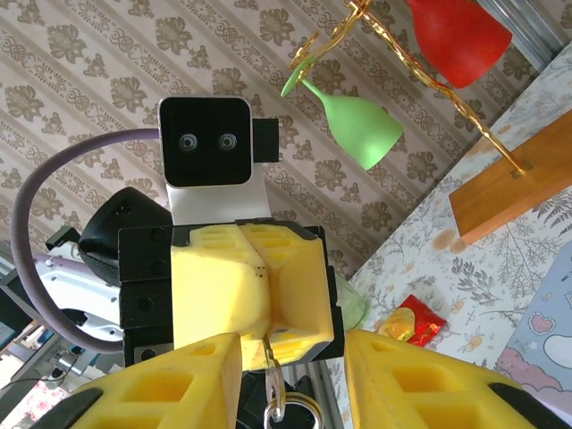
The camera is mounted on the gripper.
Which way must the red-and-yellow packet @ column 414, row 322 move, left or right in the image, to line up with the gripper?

left

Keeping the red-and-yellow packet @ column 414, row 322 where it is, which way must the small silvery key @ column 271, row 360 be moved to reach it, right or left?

right

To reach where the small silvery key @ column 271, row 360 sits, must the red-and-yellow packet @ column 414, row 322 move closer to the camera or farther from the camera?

closer

